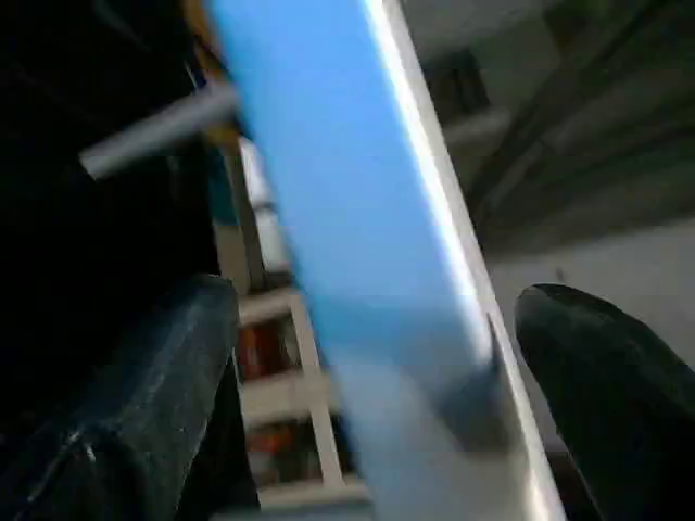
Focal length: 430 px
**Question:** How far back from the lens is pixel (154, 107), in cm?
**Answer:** 68.7 cm

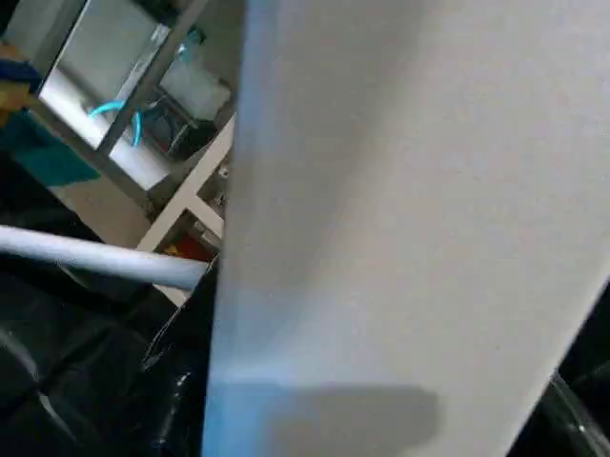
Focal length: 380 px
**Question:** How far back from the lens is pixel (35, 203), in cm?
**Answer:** 55.6 cm

